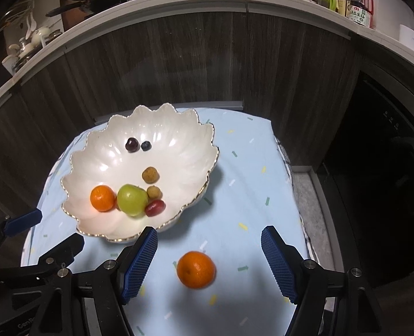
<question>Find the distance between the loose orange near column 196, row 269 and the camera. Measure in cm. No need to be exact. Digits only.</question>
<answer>18</answer>
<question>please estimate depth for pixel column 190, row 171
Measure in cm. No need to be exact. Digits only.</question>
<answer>30</answer>
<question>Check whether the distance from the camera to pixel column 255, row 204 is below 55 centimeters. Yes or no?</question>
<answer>Yes.</answer>
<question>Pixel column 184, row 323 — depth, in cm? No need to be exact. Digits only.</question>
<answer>16</answer>
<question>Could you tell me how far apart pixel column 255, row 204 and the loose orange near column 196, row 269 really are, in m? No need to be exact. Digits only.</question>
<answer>0.14</answer>
